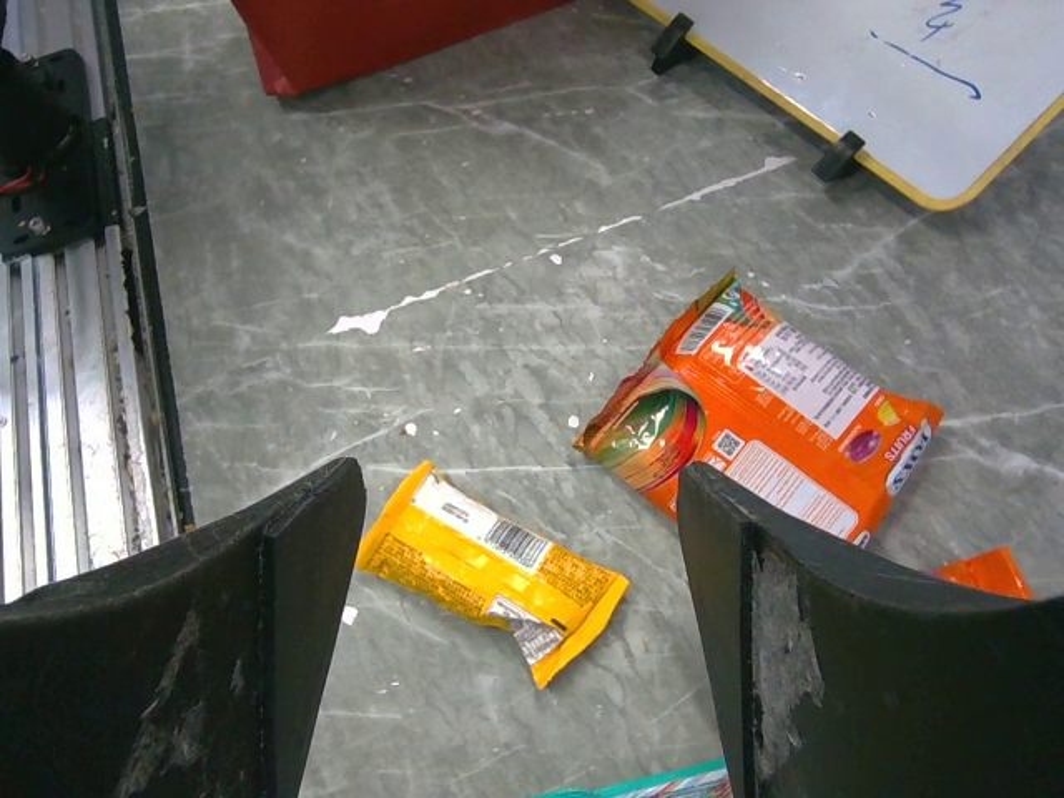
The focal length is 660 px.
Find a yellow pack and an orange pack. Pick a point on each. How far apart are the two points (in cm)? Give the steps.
Yellow pack: pixel (438, 544), depth ≈ 33.3 cm
Orange pack: pixel (733, 391), depth ≈ 33.6 cm
Gap in the image plane ≈ 17.0 cm
Depth gap = 33.6 - 33.3 = 0.3 cm
Straight-line distance = √(gap in the image plane² + depth gap²) = √(17.0² + 0.3²) = 17.0 cm
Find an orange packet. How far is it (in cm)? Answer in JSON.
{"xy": [991, 572], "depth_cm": 31.2}
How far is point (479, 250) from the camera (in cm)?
42.9
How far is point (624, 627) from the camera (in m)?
0.329
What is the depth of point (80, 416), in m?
0.405
